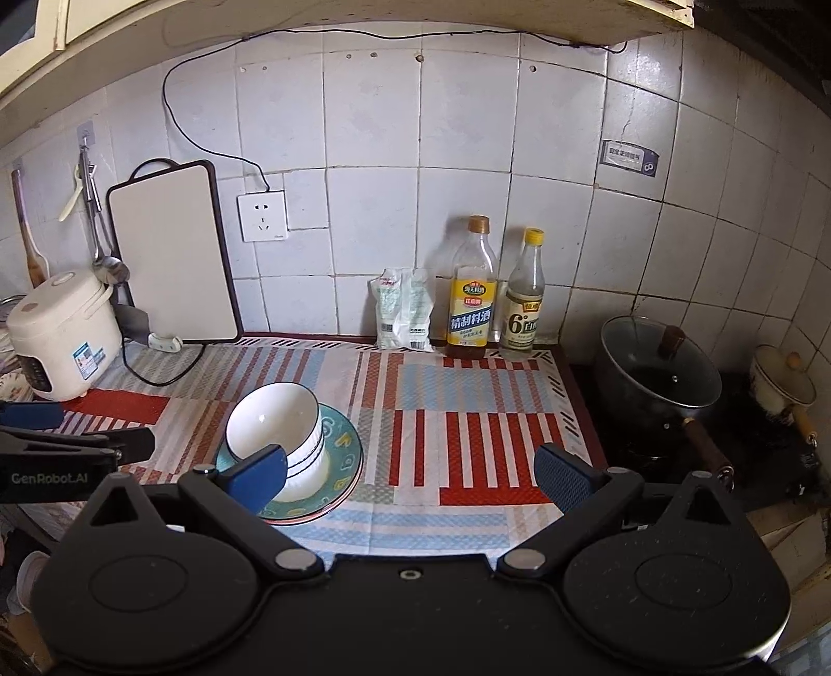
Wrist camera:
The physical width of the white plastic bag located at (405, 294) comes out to 10.1 centimeters.
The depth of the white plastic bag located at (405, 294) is 69.7 centimeters.
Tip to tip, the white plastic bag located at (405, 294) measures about 14.3 centimeters.
